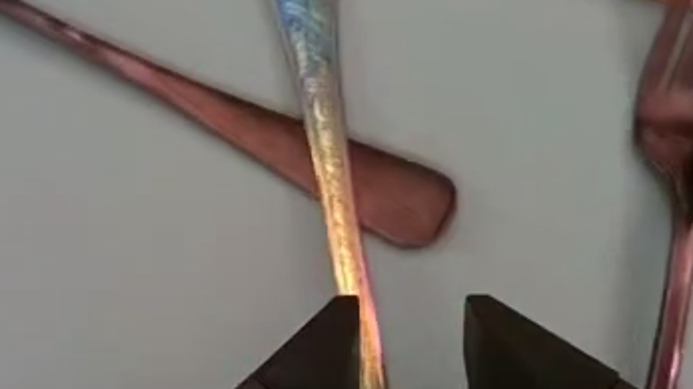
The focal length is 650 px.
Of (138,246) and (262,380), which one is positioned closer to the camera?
(262,380)

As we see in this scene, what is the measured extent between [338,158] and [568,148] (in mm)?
53

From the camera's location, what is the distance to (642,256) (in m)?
0.136

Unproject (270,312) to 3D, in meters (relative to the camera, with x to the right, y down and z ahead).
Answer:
(-0.015, 0.023, 0.126)

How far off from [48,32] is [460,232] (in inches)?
4.08

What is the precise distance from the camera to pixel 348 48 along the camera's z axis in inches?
6.08

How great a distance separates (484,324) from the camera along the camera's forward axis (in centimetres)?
9.3

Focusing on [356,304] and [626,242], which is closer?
[356,304]

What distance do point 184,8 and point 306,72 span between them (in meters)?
0.036

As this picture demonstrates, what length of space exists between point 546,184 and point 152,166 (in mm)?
85

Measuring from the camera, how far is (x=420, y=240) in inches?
5.20

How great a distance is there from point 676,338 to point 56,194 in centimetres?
12.8

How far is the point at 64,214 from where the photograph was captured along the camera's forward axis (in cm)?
13.2

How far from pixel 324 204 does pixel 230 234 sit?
0.066ft

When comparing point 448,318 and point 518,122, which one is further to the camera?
point 518,122

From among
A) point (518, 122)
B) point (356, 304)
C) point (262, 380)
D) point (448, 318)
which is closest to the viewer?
point (262, 380)

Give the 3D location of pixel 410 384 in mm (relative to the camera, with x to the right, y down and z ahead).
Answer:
(12, 36, 121)

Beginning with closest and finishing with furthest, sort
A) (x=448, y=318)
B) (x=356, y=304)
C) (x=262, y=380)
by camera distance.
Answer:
(x=262, y=380) < (x=356, y=304) < (x=448, y=318)

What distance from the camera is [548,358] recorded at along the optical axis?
80 mm

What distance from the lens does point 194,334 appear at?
12.3 centimetres

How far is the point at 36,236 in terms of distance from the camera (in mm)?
130

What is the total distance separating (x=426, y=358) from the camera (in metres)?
0.124

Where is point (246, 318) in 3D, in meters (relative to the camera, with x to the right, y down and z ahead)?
(-0.019, 0.024, 0.125)
